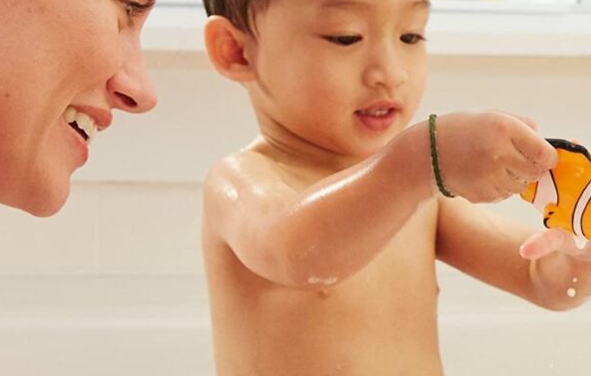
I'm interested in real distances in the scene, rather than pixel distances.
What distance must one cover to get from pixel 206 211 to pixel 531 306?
0.56 metres

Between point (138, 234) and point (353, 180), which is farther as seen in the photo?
point (138, 234)

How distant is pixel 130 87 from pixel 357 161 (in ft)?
1.37

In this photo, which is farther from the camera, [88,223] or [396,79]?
[88,223]

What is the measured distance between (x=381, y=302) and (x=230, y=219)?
0.19 m

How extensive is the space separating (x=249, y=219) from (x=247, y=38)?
0.24 m

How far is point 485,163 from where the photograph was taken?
91 cm

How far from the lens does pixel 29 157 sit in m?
0.85

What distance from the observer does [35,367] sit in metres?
1.49

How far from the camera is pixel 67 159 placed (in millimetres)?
888

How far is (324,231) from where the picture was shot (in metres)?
1.01

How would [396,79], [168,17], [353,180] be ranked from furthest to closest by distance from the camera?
[168,17]
[396,79]
[353,180]

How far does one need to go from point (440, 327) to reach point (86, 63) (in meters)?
0.83

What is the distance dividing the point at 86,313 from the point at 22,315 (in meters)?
0.08

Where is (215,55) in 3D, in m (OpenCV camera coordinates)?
(-0.08, -0.14, 1.29)

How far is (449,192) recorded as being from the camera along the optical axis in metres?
0.95

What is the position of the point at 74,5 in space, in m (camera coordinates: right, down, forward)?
(-0.15, -0.12, 0.83)

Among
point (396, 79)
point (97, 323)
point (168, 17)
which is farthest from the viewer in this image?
point (168, 17)

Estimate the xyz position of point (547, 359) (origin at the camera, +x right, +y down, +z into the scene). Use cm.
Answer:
(32, 21, 156)

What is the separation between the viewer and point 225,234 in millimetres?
1186

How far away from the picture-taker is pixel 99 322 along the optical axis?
153 cm

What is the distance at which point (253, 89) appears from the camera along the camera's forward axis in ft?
4.25
